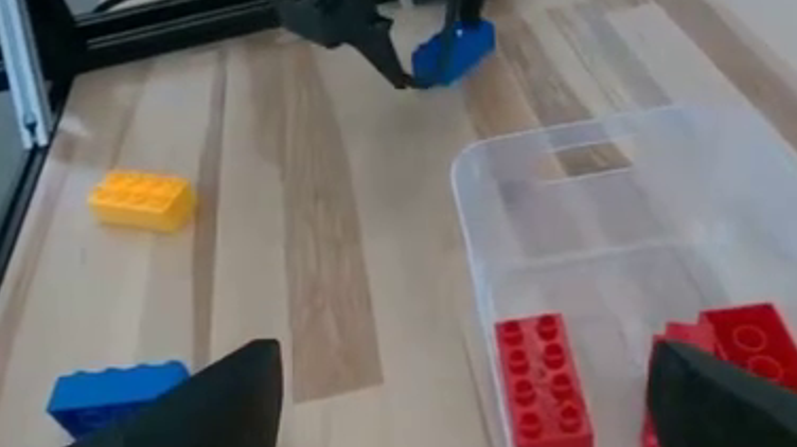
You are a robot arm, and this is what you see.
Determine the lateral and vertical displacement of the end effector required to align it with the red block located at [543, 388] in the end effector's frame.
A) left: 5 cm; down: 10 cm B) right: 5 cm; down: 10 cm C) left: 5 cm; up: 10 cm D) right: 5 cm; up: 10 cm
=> B) right: 5 cm; down: 10 cm
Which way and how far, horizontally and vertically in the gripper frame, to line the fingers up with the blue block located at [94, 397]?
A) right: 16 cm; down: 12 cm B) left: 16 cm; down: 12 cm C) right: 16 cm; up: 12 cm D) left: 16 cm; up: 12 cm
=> B) left: 16 cm; down: 12 cm
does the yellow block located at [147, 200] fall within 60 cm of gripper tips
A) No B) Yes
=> B) Yes
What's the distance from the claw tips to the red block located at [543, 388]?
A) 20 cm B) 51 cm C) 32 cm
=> A) 20 cm
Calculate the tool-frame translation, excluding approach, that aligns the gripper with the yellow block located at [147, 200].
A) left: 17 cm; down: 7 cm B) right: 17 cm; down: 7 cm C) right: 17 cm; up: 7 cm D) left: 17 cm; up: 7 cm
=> A) left: 17 cm; down: 7 cm
